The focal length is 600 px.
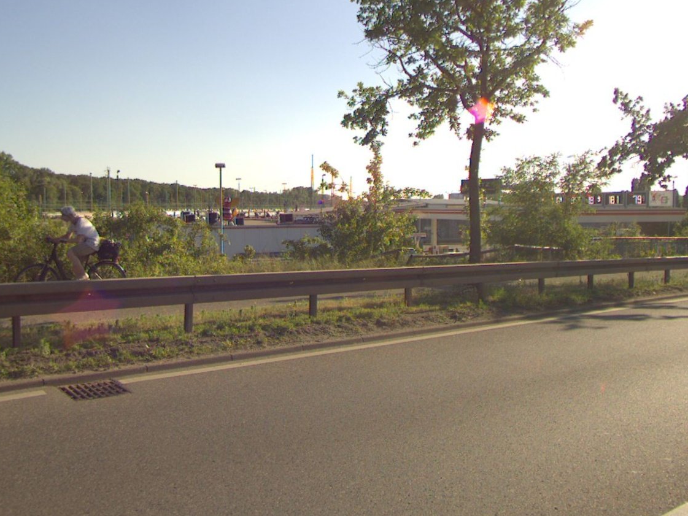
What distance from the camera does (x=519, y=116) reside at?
39.2 ft

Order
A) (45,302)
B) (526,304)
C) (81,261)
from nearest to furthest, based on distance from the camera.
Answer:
(45,302), (81,261), (526,304)

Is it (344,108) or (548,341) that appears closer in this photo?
(548,341)

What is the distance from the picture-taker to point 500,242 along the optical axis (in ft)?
73.6

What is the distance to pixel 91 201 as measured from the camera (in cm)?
1178

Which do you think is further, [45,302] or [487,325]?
[487,325]

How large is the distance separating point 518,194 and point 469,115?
9983 mm

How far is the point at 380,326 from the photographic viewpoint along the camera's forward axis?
8275mm

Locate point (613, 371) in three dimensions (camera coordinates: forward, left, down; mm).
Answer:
(6788, -2725, 1113)

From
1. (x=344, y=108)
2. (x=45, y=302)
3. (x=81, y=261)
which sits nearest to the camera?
(x=45, y=302)

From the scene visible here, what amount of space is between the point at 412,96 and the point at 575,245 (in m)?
12.3

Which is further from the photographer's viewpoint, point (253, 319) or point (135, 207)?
point (135, 207)

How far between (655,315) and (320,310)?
5.81 meters

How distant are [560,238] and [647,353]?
47.3 ft

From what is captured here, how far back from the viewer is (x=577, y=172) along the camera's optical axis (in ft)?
71.6

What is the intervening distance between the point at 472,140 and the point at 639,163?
10234 millimetres

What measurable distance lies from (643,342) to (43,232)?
912cm

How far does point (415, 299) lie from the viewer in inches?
428

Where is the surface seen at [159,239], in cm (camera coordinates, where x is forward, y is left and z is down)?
(1176, 372, -34)

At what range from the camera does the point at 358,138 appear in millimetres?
11593

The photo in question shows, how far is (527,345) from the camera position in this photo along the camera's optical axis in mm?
8059

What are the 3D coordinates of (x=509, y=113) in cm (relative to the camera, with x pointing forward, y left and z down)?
(1202, -309, -264)

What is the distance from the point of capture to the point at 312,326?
7.65 meters
